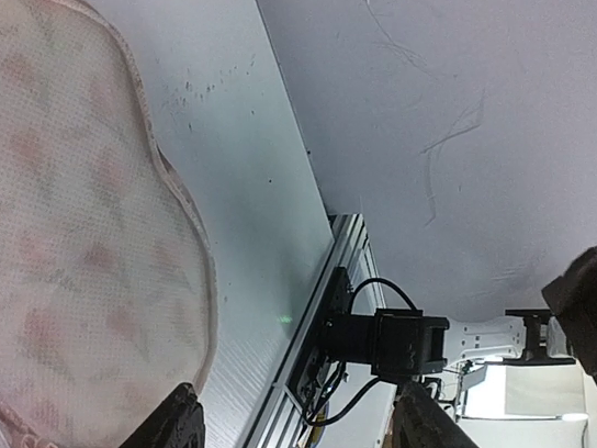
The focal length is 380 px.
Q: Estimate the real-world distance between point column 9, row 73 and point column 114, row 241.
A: ~11.9 cm
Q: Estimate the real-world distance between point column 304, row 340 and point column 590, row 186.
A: ~43.2 cm
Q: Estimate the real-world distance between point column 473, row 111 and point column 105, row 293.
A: ~42.3 cm
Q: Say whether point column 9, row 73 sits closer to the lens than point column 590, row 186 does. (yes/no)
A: yes
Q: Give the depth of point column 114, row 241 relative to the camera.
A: ~21.6 cm
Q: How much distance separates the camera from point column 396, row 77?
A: ~41.0 cm
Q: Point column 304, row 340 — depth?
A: ~42.7 cm
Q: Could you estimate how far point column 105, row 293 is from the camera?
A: ~20.7 cm
